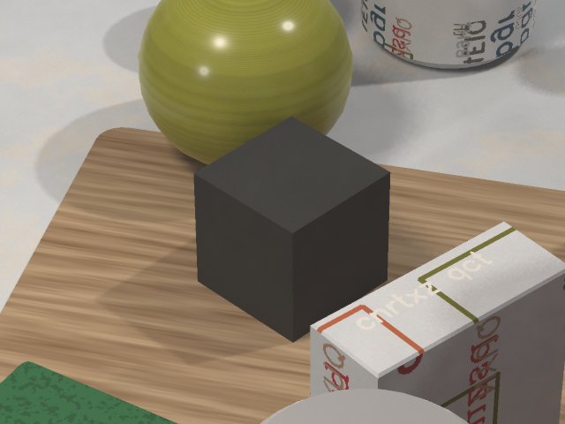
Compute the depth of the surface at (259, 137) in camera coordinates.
30.9 inches
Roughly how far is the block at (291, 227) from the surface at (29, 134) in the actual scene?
6.4 inches
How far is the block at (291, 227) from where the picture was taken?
29.3 inches
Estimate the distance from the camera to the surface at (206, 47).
31.5 inches
